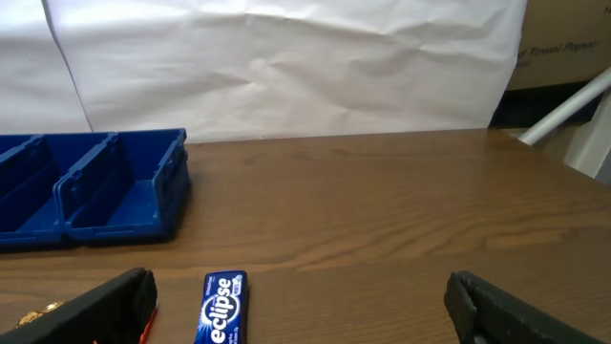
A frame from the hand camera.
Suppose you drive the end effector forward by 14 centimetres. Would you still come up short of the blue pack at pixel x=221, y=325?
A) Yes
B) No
B

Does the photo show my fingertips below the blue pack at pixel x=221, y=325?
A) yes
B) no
B

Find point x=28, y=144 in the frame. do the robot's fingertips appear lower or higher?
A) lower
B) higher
A

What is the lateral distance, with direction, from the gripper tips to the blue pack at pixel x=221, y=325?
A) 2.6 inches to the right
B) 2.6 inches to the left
B

